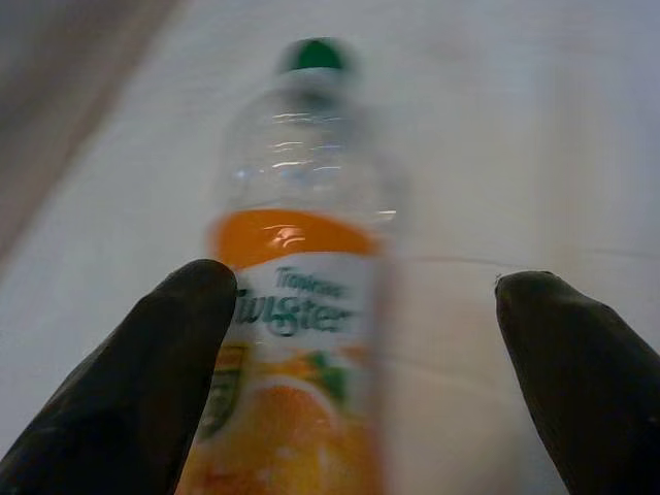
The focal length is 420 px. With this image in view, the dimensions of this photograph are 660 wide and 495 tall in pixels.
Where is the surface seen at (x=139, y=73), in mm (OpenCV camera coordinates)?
(-170, -152, 366)

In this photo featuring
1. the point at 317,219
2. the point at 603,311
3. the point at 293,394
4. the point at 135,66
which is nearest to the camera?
the point at 603,311

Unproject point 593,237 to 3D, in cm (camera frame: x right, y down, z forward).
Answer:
(7.4, -0.3, 11.9)

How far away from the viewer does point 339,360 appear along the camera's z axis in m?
0.099

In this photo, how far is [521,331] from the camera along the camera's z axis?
88 mm

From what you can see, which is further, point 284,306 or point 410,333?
point 410,333

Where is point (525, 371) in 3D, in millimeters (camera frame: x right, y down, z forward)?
(39, 25, 85)

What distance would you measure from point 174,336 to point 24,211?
1.060ft

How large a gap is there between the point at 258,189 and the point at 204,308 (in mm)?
55

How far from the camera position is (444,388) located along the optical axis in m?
0.109

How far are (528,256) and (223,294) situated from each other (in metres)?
0.087

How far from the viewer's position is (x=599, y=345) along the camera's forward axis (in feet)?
0.219

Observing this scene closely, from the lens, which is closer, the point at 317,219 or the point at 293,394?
the point at 293,394

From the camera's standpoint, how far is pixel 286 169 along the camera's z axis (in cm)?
13.1

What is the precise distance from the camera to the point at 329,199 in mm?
129

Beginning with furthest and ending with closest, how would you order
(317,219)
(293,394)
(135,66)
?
(135,66) → (317,219) → (293,394)

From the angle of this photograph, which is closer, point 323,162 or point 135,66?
point 323,162

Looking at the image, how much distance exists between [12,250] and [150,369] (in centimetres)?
31.7

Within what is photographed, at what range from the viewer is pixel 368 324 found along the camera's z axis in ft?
0.349

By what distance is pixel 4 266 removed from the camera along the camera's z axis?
0.300 meters

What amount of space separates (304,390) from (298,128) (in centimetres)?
8.3

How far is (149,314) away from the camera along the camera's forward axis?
0.236 ft
